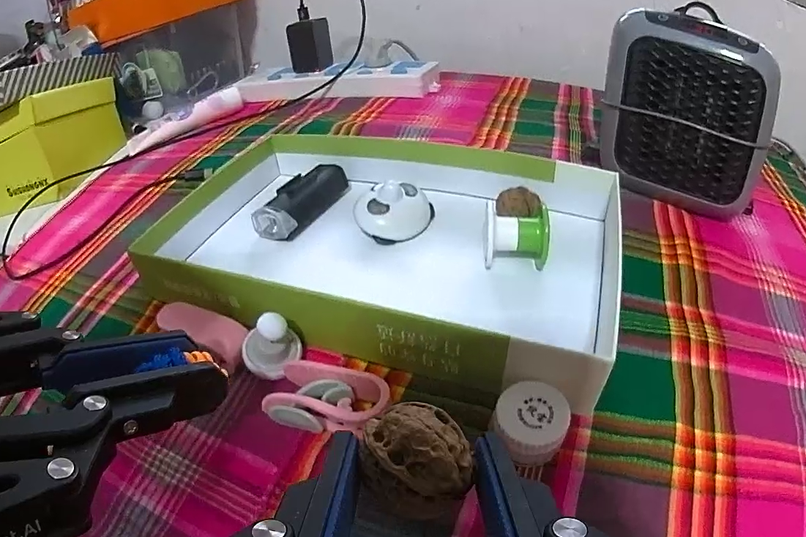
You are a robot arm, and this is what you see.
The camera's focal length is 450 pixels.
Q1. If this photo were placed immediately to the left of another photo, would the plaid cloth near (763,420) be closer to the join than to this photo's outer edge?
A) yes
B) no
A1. A

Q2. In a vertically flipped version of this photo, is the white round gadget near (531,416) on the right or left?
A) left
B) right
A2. B

